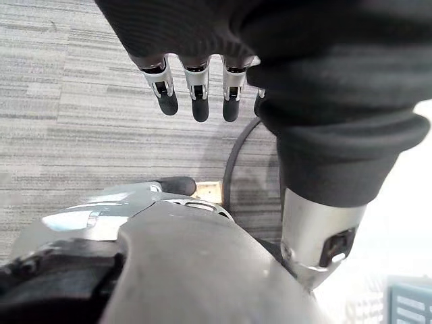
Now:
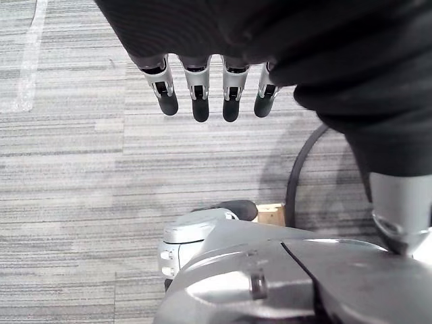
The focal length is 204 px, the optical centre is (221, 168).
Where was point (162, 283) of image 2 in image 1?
hidden
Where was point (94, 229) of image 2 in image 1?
[18, 198]
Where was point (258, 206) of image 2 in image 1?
[197, 182]
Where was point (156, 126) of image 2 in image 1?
[98, 97]
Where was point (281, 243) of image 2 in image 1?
moved
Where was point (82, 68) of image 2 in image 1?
[19, 28]
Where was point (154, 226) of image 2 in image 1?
[87, 198]
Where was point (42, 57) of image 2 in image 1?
out of view
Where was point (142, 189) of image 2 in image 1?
[77, 160]
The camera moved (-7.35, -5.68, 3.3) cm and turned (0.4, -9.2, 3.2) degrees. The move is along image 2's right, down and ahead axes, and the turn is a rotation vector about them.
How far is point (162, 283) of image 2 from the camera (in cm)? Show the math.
Same point in image 1: hidden, so can't triangulate
Estimated depth ≈ 54.5 cm
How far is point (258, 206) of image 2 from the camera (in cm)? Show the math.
Same point in image 1: (197, 182)
Lens distortion: small
Corrected for the turn = (197, 182) rotated by (-0.4, 9.2, -3.2) degrees = (231, 184)
Disparity in x = 231 − 258 = -27 px
Pixels from centre = 231 − 221 = 10 px
Depth = (focal length × move right − pixels from centre × move ahead) / disparity = (204 × (-7.35) − 10 × 3.3) / (-27) = (-1499.4 − 33) / (-27) = -1532.4 / (-27) = 56.8 cm
